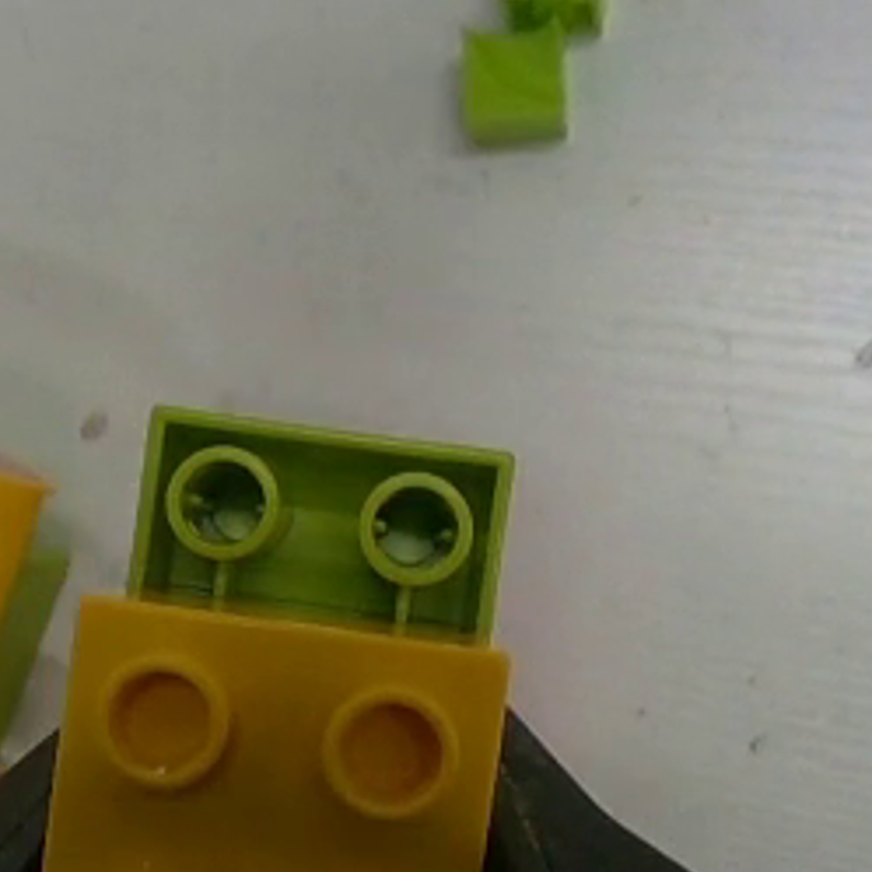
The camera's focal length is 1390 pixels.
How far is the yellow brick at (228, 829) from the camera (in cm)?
10.4
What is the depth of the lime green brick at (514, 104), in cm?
21.1
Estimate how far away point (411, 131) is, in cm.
23.3
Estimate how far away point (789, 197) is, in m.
0.220
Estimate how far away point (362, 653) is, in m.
0.103
